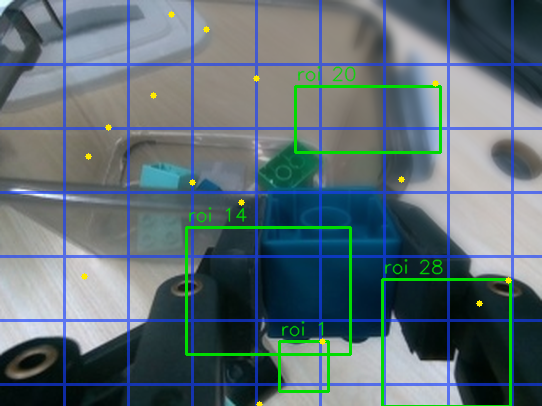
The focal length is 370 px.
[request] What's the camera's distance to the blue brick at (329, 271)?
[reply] 8.6 centimetres.
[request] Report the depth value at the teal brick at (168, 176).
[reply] 28.9 centimetres.
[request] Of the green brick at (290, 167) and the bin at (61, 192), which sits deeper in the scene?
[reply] The green brick.
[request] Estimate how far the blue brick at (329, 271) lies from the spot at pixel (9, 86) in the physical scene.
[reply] 24.1 centimetres.
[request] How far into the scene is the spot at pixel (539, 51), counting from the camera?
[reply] 145.5 centimetres.
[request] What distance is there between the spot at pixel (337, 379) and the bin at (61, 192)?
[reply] 20.4 centimetres.
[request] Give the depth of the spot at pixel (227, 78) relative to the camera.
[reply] 30.2 centimetres.
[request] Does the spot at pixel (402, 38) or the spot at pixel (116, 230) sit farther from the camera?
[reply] The spot at pixel (402, 38).
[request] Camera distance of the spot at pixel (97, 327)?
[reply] 26.6 centimetres.
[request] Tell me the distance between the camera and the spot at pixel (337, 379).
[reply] 24.9 centimetres.
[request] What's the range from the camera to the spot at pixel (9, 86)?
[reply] 23.1 centimetres.
